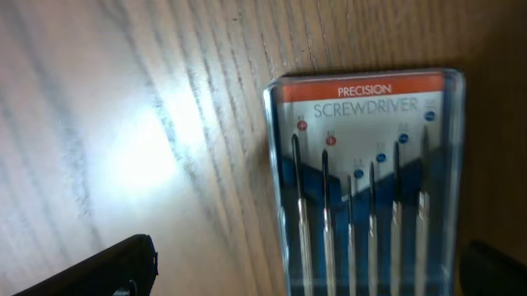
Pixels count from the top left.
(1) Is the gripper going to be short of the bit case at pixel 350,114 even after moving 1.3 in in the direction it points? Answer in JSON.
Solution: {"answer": true}
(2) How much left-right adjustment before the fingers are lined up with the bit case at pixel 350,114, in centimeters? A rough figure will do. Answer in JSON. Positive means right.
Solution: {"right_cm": 2}
